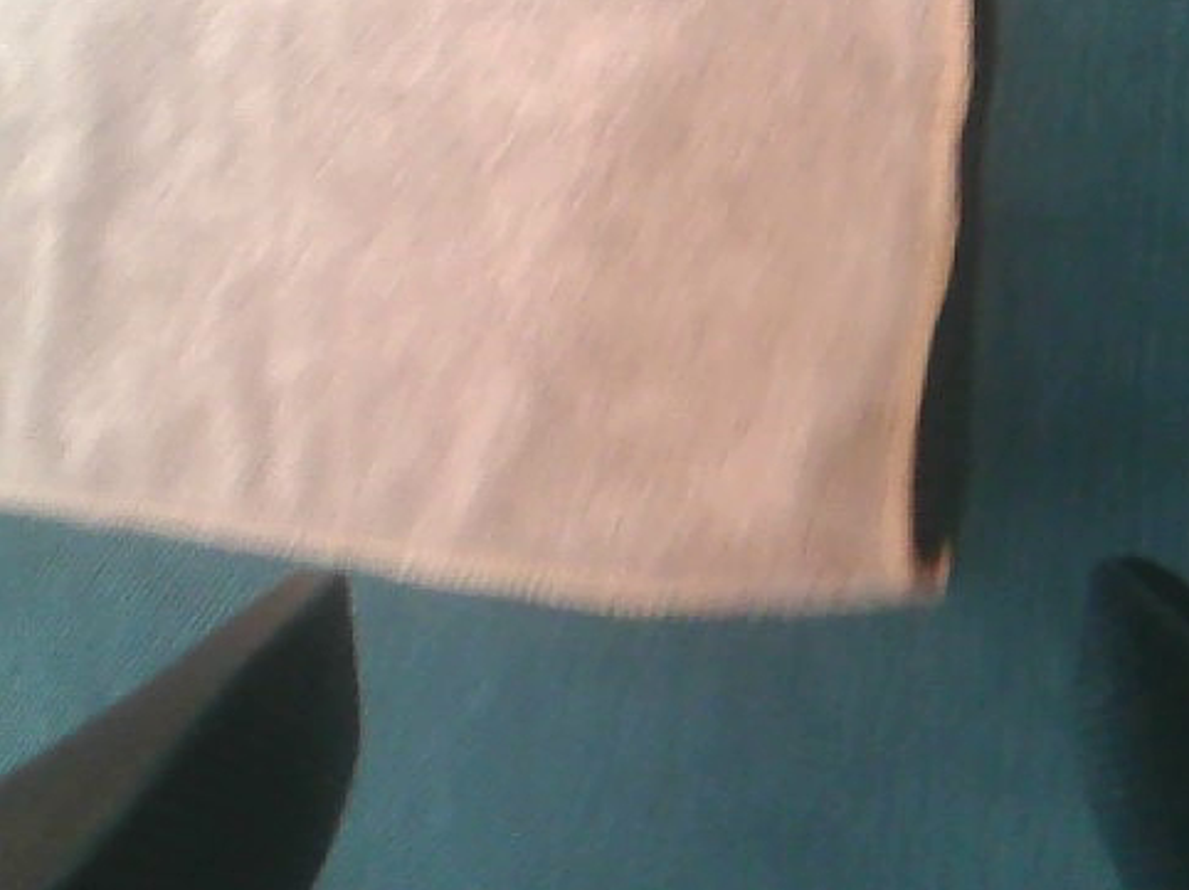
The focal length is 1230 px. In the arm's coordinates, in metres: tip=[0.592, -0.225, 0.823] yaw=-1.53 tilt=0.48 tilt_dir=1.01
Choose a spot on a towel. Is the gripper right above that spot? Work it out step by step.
Towel: at (435, 159)
Going straight down, the gripper lands at: (894, 496)
Gap right in the picture ≈ -0.084 m
Gap up in the picture ≈ 0.052 m
Picture right, in the arm's axes = (cos(yaw), sin(yaw)) = (cos(-1.53), sin(-1.53)) = (0.041, -0.999)
Picture up, in the arm's axes = (-sin(yaw), cos(yaw)) = (0.999, 0.041)
Move = gap right × picture right + gap up × picture up = -0.084 × (0.041, -0.999) + 0.052 × (0.999, 0.041) = (0.049, 0.086) m
New position = tip + move = (0.592, -0.225) + (0.049, 0.086) = (0.641, -0.139) m
Length of the move = √(0.049² + 0.086²) = 0.099 m
Lined up (within 0.02 m)? 0.099 ≥ 0.02, so no
